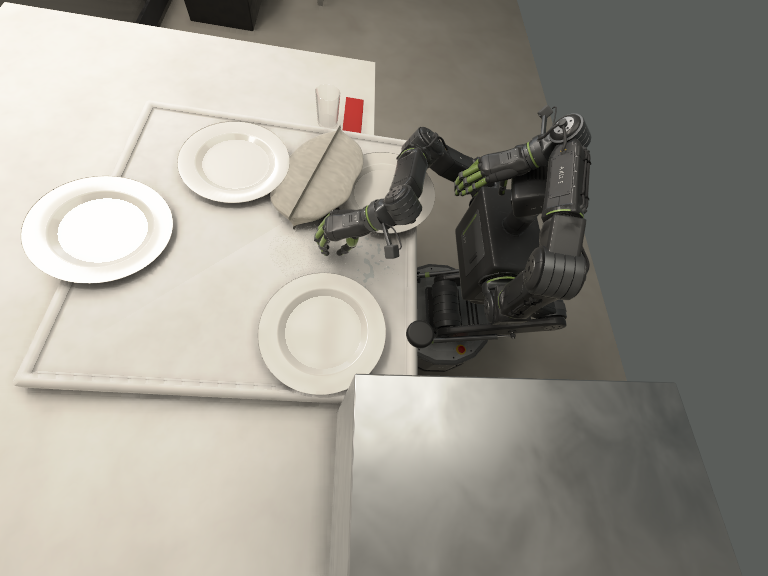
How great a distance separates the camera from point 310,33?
268.4 centimetres

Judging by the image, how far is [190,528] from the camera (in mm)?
599

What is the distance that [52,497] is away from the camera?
587 millimetres

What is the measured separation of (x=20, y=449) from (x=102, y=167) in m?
0.665

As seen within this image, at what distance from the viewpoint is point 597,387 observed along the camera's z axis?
314 millimetres

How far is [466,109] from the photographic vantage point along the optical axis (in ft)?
8.557

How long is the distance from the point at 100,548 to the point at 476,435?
712 mm

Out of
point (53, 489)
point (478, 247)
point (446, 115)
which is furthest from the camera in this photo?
point (446, 115)

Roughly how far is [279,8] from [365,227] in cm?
310.0

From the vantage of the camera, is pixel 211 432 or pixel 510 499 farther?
pixel 211 432

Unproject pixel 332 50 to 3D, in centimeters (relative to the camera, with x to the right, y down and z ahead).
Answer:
(-41.0, -188.9, 264.1)

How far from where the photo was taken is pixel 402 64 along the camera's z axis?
2709 mm

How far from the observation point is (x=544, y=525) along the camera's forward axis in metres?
0.260

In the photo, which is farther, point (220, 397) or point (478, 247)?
point (478, 247)

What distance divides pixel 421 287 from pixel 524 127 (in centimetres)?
186.4

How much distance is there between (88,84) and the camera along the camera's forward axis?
96.7 centimetres

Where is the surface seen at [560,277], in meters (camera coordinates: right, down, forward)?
(0.307, -0.018, 0.578)

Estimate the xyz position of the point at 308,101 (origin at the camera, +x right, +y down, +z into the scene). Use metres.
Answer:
(-0.246, -0.606, 1.080)

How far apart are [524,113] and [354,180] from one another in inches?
97.21

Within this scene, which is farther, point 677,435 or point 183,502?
point 183,502

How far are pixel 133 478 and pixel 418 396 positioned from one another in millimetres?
649

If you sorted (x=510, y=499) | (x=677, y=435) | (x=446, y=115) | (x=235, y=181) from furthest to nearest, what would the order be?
1. (x=446, y=115)
2. (x=235, y=181)
3. (x=677, y=435)
4. (x=510, y=499)

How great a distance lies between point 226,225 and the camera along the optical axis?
82.3 cm
